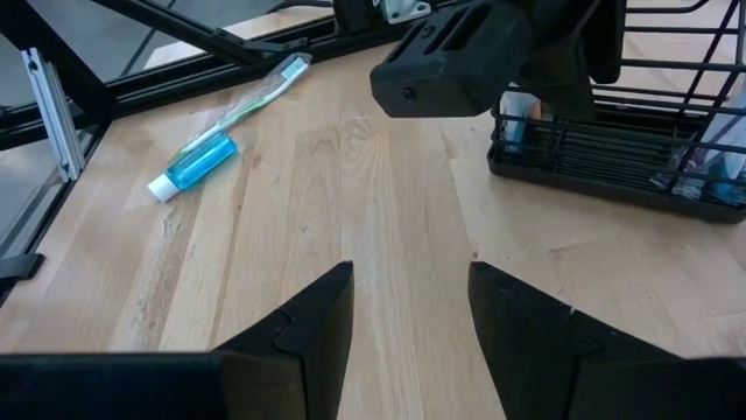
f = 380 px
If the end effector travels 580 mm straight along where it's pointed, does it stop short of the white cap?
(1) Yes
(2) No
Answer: (2)
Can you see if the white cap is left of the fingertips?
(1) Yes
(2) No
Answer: (1)
